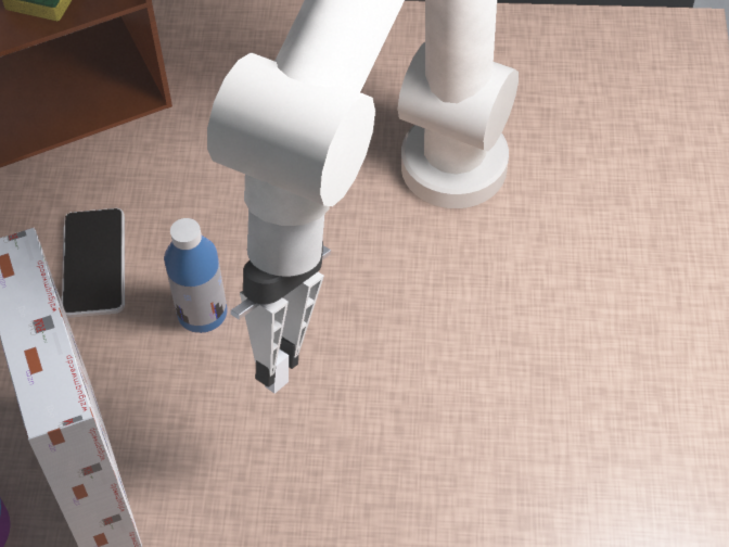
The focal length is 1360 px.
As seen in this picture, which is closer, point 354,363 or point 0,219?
point 354,363

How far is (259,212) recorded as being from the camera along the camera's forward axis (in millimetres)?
1112

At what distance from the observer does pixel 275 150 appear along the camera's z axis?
3.452ft

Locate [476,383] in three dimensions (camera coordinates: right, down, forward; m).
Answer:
(0.118, 0.116, 1.437)

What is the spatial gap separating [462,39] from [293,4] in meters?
0.45

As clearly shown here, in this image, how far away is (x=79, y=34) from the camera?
1.73 meters

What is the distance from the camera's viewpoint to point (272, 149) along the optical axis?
1.05 metres

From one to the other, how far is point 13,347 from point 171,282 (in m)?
0.30

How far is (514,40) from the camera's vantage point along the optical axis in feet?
5.63

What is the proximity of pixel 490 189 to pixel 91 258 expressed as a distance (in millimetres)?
458

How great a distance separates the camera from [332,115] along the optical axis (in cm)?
104.1

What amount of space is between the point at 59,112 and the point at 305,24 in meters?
0.66

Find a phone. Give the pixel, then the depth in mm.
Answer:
(93,263), 1522 mm

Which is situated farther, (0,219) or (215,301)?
(0,219)

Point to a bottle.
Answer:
(194, 278)

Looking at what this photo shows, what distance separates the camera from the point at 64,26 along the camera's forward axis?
4.911 ft

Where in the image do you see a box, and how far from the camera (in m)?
(55, 392), 1.109 m

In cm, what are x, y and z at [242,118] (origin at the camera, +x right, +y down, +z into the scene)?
(-9.5, -12.0, 105.6)

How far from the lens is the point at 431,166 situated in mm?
1558
